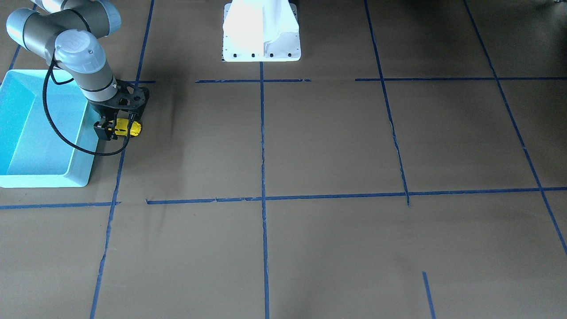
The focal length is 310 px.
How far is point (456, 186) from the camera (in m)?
0.876
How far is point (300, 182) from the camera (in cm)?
85.5
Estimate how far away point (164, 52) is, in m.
1.021
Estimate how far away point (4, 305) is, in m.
0.700
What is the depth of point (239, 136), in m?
0.910
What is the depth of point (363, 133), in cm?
93.0
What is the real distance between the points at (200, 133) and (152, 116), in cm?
15.9
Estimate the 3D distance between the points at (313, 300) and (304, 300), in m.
0.022
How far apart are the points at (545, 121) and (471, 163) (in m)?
0.321
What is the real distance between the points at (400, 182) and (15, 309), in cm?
100.1
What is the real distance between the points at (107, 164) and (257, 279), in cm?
52.1
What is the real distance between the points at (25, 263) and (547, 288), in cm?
129.6
